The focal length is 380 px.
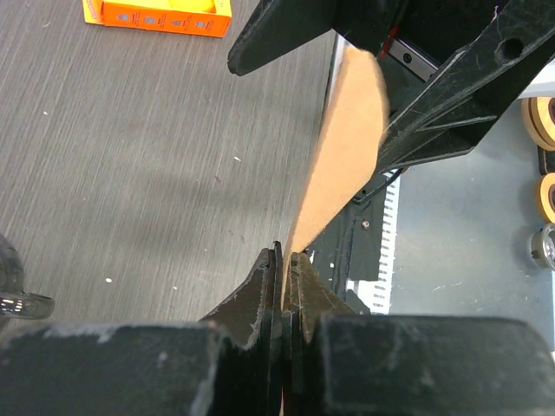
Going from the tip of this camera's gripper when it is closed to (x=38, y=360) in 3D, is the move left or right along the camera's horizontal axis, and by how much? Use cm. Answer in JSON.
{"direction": "left", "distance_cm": 2.3}

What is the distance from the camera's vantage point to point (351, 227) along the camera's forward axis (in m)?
0.478

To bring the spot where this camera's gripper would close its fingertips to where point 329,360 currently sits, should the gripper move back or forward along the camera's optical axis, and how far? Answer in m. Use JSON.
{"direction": "back", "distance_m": 0.116}

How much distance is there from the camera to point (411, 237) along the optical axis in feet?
1.684

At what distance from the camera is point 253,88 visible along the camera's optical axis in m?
0.467

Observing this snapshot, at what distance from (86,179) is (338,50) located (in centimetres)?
37.4

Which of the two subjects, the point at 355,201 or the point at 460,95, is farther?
the point at 355,201

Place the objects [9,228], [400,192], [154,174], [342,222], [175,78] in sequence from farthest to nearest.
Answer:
[400,192] > [342,222] > [175,78] > [154,174] > [9,228]

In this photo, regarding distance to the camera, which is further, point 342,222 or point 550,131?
point 550,131

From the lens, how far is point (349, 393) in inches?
1.19

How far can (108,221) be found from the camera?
37.3 centimetres

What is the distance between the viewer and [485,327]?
0.108 ft

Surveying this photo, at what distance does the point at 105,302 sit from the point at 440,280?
42.5 centimetres

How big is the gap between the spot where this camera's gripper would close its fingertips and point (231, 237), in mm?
274

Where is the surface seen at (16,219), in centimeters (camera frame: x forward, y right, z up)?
(34.3, -23.5, -1.1)

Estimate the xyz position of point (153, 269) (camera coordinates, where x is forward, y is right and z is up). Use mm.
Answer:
(380, -123, -62)

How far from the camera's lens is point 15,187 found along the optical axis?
34.8 cm

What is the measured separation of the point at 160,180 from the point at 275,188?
5.15 inches

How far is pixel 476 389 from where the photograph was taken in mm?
30

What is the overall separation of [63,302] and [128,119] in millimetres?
191

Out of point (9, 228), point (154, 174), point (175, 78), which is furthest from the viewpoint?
point (175, 78)

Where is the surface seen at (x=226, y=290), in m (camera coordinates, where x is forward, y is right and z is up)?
(0.404, -0.054, -0.089)

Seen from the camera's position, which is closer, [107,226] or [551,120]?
[107,226]

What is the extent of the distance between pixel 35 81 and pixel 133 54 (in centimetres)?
10.0

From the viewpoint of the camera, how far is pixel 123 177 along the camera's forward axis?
386 mm

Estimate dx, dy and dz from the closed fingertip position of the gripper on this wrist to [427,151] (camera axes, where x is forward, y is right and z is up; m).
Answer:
(0.035, 0.073, 0.047)

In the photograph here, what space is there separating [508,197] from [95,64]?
0.629m
